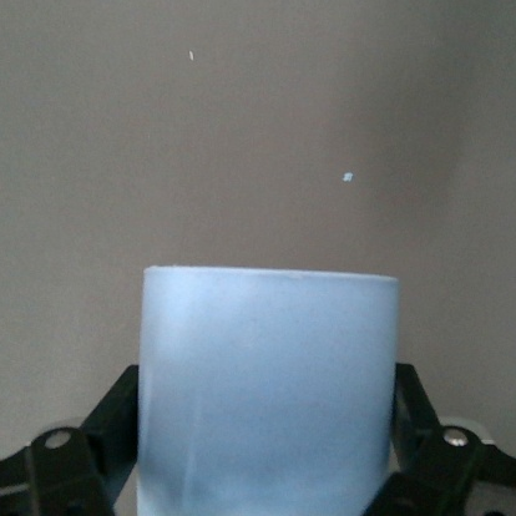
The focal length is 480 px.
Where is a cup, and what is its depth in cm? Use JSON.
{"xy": [268, 363], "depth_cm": 11.0}
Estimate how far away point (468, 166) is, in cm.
41.1
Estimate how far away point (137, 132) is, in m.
0.390
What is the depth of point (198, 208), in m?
0.399
